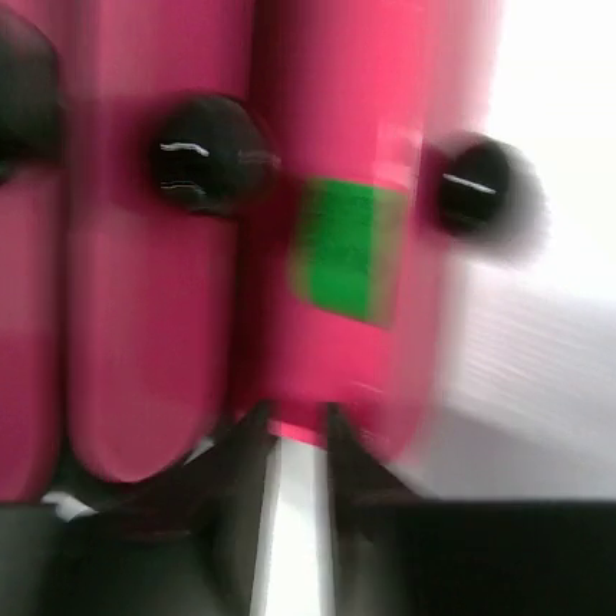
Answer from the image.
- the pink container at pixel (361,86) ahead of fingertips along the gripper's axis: 116 millimeters
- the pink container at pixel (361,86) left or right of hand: right
